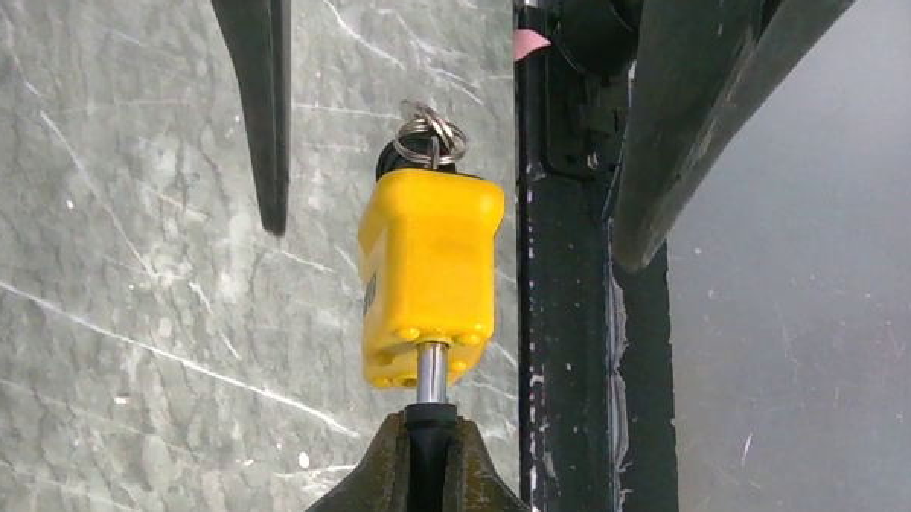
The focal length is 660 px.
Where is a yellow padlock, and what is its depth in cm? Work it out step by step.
Location: (433, 214)
Opposite edges: (416, 383), (436, 171)
Apparent size = √((436 − 416)² + (383 − 171)²) = 213 px
True size ≈ 4.4 cm
Distance = focal length × true size ÷ apparent size = 660 × 4.4 ÷ 213 = 13.6 cm
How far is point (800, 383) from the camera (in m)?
0.527
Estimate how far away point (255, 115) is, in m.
0.131
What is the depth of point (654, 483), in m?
0.450
